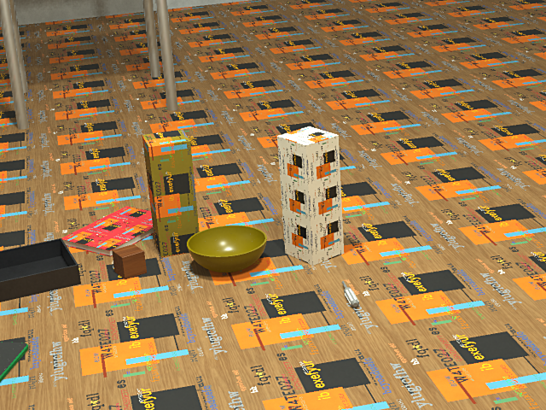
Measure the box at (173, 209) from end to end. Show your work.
Actual size: about 21.4 cm
Edge pixels: (165, 132), (179, 254)
Size in pixels = sqrt((179 - 165)^2 + (254 - 132)^2) = 123 px
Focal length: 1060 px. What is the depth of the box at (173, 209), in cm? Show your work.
Distance from the camera = focal length * actual size / size in pixels = 1060 * 21.4 / 123 = 184.4 cm
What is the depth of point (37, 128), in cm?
266.0
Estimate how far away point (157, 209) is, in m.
1.814
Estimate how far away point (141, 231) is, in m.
1.936
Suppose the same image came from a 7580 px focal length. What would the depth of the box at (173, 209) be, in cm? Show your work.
Distance from the camera = focal length * actual size / size in pixels = 7580 * 21.4 / 123 = 1318.8 cm
